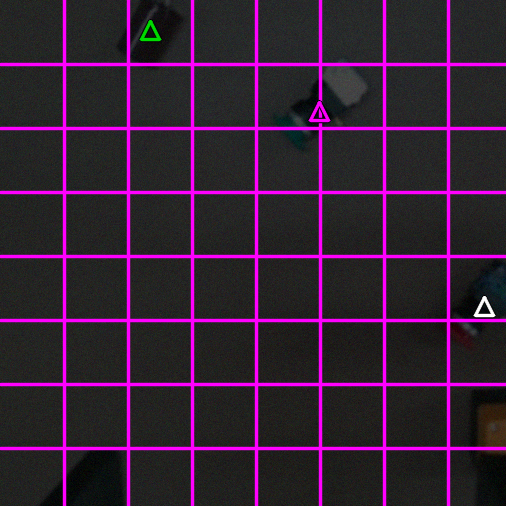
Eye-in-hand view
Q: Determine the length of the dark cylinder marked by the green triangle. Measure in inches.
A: 2.1
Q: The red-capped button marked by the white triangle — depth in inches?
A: 20.5
